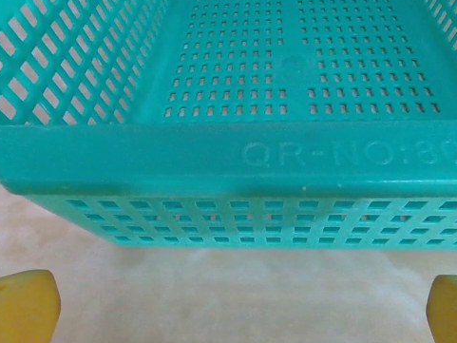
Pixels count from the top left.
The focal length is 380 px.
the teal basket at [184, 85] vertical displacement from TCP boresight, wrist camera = Up: 0.4 centimetres
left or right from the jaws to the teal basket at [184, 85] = Left
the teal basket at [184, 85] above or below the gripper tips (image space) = Above
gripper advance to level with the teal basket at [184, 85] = 17.8 centimetres
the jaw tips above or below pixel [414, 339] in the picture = Above
